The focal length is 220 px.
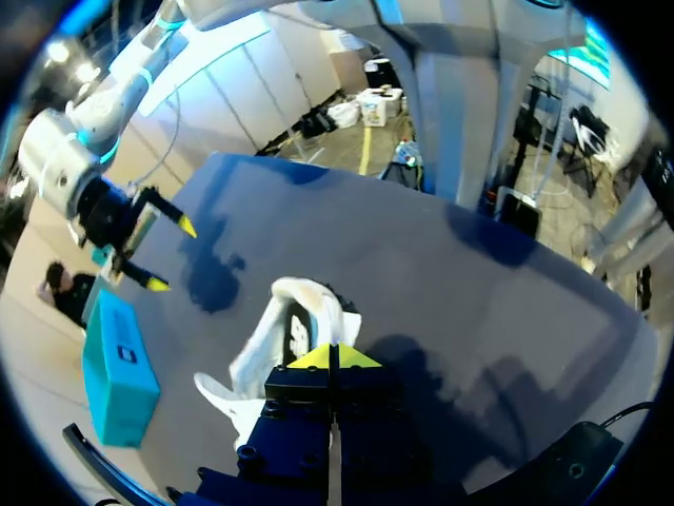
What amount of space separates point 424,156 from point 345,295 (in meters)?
0.607

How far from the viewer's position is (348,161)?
1681 millimetres

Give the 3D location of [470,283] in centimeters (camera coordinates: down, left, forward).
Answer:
(3.4, -18.5, 26.5)

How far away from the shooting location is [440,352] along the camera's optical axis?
23.8cm

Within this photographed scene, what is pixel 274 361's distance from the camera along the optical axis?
0.810ft

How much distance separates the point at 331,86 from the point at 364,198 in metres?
2.813

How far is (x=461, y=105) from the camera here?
37.2 cm

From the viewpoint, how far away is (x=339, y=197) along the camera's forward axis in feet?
1.356

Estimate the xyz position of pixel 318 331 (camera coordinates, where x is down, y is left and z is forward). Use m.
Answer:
(0.072, 0.016, 0.211)

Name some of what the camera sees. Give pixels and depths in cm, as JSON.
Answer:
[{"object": "shoe", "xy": [290, 327], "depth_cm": 24.2}]

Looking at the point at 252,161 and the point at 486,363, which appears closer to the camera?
the point at 486,363

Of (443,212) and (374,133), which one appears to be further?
(374,133)

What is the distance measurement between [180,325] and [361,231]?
430mm

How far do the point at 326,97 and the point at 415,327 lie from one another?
297.9 centimetres

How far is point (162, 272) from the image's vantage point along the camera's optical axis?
507 mm

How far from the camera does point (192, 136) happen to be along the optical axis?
59.10 inches

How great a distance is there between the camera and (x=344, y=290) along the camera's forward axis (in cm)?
32.0

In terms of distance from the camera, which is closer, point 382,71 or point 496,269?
point 496,269
